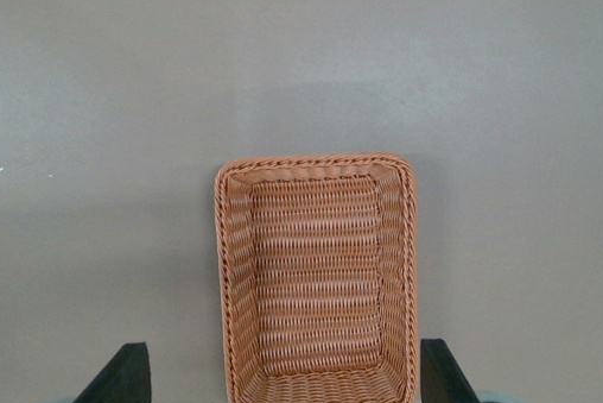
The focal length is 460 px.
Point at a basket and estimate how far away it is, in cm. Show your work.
Location: (317, 230)
Opposite edges: (221, 292), (414, 283)
Span in pixels = √((414 − 221)² + (292 − 283)²) = 193 px
Physical span ≈ 24.1 cm
Distance from the camera = focal length × physical span ÷ span in pixels = 460 × 24.1 ÷ 193 = 57.4 cm
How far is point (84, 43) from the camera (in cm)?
59.8
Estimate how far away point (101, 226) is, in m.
0.621
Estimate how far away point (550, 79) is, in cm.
60.2
